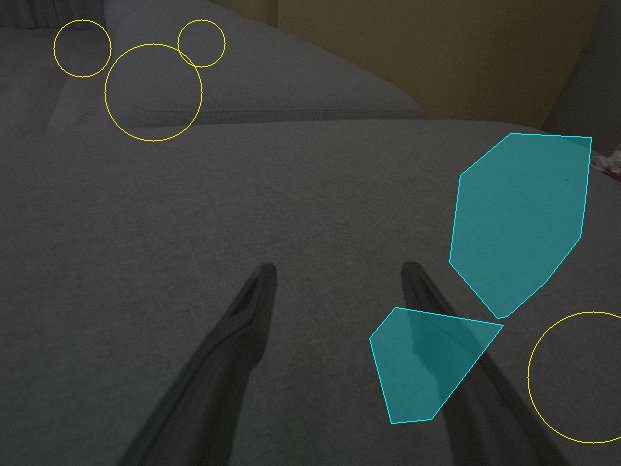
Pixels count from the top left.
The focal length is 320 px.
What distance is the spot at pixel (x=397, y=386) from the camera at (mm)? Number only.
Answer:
108
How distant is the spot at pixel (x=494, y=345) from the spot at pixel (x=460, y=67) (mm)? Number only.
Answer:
656
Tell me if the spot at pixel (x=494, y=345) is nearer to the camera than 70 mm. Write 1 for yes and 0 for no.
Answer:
0
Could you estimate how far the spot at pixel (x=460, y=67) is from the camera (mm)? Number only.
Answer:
614
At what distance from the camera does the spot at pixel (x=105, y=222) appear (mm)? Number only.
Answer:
159
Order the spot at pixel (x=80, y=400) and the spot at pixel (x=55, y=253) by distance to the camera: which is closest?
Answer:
spot at pixel (x=80, y=400)
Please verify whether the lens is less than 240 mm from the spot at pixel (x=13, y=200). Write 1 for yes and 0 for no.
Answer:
1
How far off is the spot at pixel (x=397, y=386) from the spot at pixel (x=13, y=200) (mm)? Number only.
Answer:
205
